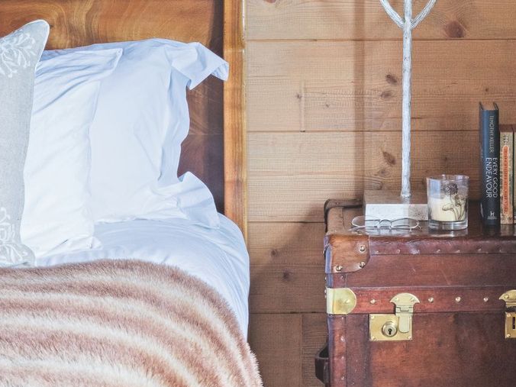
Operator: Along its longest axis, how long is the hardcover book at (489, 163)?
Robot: 0.25 m
